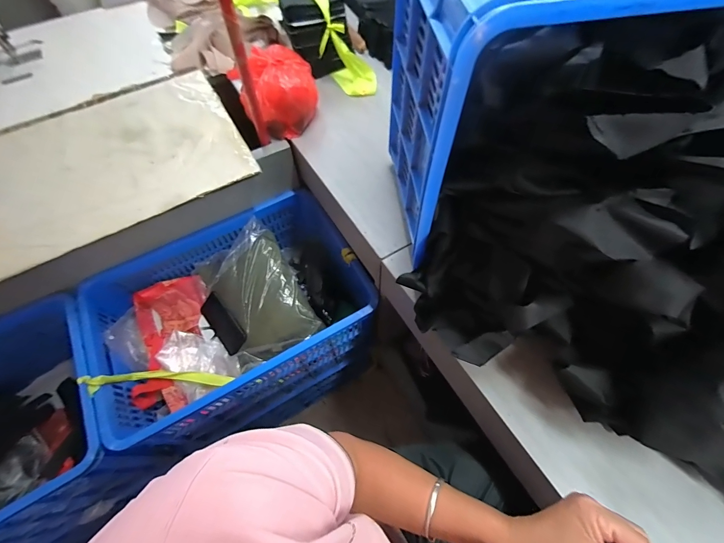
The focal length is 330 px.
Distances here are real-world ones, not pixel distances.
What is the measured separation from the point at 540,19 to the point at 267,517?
406 millimetres

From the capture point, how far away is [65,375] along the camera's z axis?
0.902 m

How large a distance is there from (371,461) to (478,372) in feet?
0.724

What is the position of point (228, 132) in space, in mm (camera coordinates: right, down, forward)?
(-321, -334, 794)

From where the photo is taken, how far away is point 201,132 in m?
0.793

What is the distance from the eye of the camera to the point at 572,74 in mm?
330

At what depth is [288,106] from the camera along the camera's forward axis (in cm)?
75.1

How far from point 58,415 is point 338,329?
0.811 meters

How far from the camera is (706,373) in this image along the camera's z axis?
339 millimetres

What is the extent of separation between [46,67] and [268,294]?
3.105ft

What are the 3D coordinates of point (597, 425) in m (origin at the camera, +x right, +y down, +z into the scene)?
(0.342, 0.225, 0.481)

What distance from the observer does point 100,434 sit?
62.3 cm

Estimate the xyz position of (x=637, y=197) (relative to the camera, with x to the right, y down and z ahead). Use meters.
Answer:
(0.268, -0.072, 0.322)

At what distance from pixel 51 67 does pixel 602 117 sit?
4.534 feet

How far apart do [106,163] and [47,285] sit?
29.7cm

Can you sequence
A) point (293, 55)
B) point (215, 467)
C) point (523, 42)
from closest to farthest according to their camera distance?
point (215, 467)
point (523, 42)
point (293, 55)

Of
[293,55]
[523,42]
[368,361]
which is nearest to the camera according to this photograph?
[523,42]

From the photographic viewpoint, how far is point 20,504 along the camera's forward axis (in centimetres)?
56.1

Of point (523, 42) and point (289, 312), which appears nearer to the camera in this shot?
point (523, 42)

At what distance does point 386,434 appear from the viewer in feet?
3.692

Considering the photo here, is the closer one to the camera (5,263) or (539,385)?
(539,385)

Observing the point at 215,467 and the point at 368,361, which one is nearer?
the point at 215,467

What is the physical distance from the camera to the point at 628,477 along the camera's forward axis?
1.476 feet
